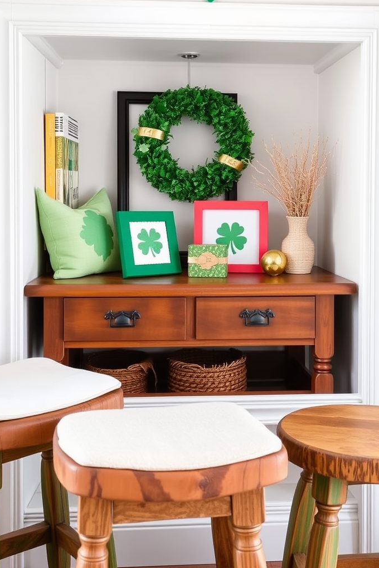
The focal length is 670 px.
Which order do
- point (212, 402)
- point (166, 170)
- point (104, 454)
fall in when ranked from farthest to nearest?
point (166, 170) → point (212, 402) → point (104, 454)

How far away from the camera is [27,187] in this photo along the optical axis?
6.62ft

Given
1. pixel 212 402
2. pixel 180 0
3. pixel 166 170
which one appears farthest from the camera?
pixel 166 170

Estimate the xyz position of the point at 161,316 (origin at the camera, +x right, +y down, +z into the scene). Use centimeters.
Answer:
(-8, 9, 200)

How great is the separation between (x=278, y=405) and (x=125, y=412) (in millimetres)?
787

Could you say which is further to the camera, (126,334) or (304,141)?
(304,141)

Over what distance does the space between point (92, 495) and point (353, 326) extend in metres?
1.23

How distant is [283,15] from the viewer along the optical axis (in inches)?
75.7

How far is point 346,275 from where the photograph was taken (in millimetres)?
2172

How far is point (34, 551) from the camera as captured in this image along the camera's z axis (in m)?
2.08

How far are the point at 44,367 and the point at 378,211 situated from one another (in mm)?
1065

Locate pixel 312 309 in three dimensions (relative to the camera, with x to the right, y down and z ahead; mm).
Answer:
(370, 76, 2025)

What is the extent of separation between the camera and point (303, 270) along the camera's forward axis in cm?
224

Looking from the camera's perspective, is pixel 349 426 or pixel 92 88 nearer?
pixel 349 426

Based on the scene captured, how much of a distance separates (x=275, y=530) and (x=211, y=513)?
3.29 feet

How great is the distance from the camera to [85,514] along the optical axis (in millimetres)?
1183

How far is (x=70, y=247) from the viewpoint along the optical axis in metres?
2.10

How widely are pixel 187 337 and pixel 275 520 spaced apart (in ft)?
2.10

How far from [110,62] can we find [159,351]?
3.47ft

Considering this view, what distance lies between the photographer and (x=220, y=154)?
2.34 metres

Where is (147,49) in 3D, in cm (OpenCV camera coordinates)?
(-14, -77, 218)

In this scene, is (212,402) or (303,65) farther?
(303,65)

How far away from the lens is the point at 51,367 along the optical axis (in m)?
1.71
